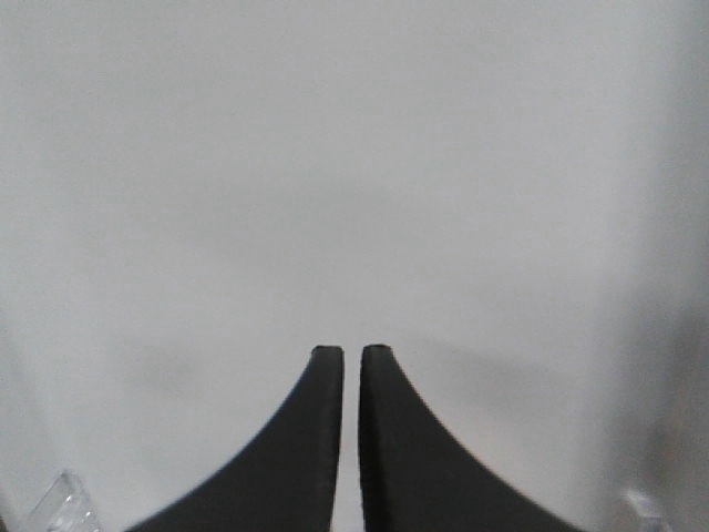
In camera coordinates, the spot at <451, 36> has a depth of 6.6 inches.
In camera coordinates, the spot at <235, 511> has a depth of 2.4 inches.
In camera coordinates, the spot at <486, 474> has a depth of 2.8 inches.
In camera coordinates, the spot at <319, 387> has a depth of 3.8 inches.
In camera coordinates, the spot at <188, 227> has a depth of 7.9 inches.
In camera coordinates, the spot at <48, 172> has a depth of 7.9 inches.
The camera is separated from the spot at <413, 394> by 3.7 inches.
